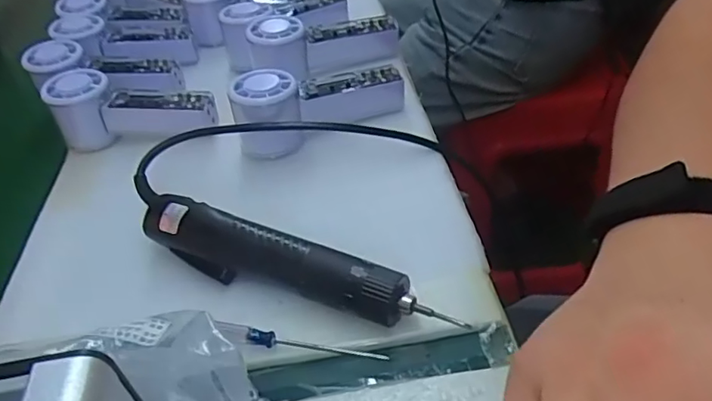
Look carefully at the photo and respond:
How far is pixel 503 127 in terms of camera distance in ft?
2.986

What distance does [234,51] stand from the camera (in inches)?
24.33

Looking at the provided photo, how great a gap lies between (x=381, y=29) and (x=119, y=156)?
29.0 centimetres

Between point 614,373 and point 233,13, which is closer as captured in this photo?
point 614,373

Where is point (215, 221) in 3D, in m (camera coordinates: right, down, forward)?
(-0.096, 0.014, 0.398)

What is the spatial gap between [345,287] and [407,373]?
0.206ft

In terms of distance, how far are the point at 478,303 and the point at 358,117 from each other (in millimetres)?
228

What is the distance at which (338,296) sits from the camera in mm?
353

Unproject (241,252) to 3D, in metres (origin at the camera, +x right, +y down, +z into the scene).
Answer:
(-0.076, 0.034, 0.385)

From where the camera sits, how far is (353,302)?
350 mm

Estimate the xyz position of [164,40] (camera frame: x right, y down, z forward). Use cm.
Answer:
(-21.5, -17.9, 65.1)

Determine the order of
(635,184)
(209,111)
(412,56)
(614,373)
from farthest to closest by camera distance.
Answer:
(412,56) > (209,111) > (635,184) > (614,373)

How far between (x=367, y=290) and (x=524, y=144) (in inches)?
25.46

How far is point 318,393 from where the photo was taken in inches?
13.36

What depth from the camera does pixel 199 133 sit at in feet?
1.572

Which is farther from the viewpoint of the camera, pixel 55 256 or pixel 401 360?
pixel 55 256

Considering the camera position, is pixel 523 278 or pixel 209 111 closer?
pixel 209 111

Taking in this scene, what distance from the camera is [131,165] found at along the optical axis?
0.542 meters

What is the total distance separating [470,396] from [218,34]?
524mm

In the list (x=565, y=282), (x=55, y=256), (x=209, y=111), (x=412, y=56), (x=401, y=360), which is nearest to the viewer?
(x=401, y=360)

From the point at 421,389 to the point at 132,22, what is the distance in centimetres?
57.4

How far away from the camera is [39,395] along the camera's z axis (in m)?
0.185

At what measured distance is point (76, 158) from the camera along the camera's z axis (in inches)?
21.73
